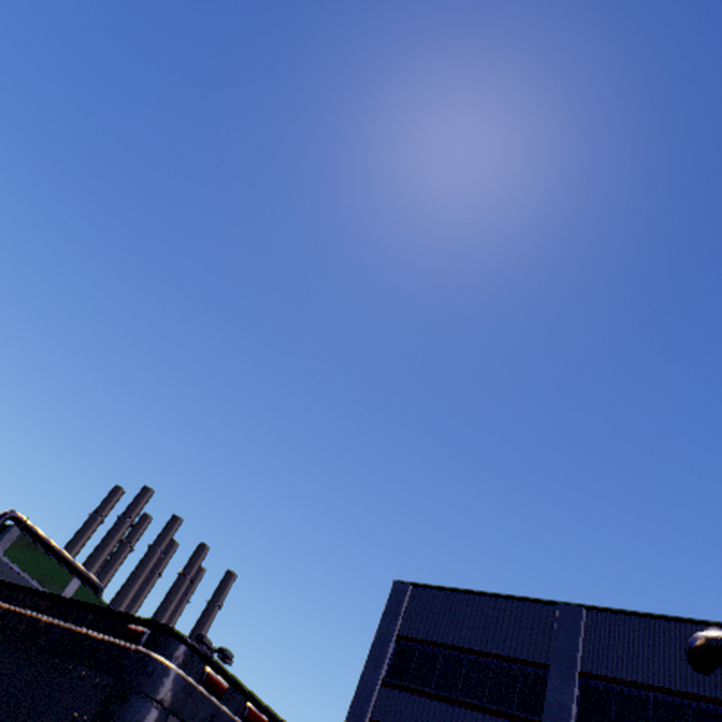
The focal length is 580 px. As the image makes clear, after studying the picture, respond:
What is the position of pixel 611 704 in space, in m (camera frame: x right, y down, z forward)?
(8.39, 11.24, 21.58)

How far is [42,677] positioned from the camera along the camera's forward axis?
267 cm

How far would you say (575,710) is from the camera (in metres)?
22.0

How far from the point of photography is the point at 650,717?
20730mm

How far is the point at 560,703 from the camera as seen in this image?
2210cm

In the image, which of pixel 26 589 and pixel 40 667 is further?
pixel 26 589

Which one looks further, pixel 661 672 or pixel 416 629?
pixel 416 629

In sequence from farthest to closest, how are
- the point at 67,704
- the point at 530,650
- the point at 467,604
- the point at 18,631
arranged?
the point at 467,604 > the point at 530,650 > the point at 18,631 > the point at 67,704

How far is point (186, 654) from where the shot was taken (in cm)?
252

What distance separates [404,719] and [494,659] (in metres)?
4.20

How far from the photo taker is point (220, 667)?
2.58m

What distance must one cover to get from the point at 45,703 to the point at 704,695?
76.3ft

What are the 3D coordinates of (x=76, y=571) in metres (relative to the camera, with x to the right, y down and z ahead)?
(-28.15, 19.94, 59.85)

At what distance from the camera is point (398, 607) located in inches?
1113

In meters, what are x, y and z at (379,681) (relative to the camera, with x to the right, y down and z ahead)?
(0.68, 12.96, 26.33)

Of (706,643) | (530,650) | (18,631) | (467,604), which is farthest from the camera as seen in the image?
(467,604)

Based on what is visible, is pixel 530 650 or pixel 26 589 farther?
pixel 530 650

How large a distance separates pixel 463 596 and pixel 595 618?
5.63 meters

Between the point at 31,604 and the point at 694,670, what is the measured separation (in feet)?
76.5

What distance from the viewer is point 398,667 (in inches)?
1049

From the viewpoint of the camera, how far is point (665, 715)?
2059cm

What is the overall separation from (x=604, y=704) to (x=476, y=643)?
16.9 feet

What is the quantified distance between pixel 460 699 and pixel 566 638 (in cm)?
470
